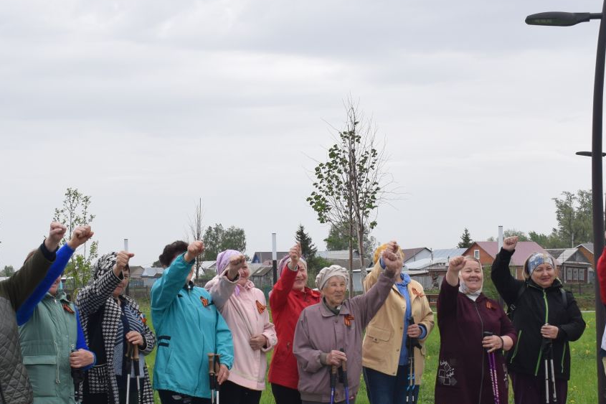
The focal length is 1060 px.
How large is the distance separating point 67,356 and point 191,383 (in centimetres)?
104

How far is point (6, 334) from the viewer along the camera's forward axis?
6.65 meters

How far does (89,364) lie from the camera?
7208 millimetres

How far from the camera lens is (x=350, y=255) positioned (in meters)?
21.4

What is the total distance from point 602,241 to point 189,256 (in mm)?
6913

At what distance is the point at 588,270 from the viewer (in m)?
67.7

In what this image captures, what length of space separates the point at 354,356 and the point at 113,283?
7.18 ft

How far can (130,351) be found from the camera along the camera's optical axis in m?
7.80

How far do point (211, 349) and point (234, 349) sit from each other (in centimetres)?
25

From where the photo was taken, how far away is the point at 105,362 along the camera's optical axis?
24.7 feet

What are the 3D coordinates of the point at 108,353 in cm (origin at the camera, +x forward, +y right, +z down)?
(757, -141, 110)

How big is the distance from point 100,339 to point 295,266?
1.88 meters

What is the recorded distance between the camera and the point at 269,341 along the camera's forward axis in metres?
8.28

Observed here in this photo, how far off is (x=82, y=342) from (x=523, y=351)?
3.87 metres

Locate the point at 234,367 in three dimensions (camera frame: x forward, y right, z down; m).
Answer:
(8.19, -0.54, 1.29)

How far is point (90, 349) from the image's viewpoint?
762 centimetres

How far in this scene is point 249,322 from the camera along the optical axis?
830 centimetres

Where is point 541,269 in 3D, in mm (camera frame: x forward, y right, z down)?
(9220, 2078, 594)
